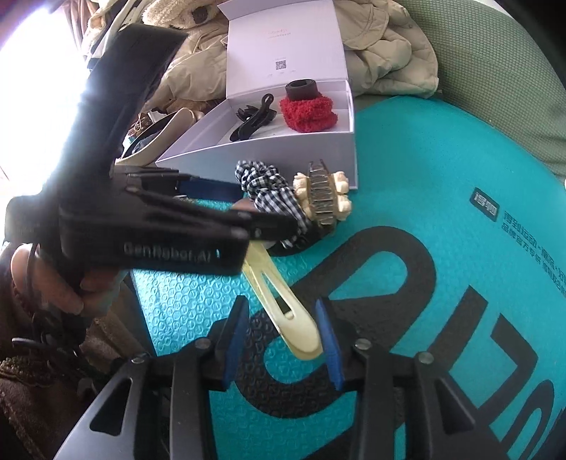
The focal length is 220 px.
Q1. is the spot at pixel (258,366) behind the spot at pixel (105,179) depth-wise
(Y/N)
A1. Y

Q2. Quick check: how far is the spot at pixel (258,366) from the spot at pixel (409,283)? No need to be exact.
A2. approx 12 cm

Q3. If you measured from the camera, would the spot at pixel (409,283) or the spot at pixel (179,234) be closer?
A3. The spot at pixel (179,234) is nearer the lens.

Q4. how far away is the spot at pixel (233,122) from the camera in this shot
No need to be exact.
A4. 36 cm from the camera.

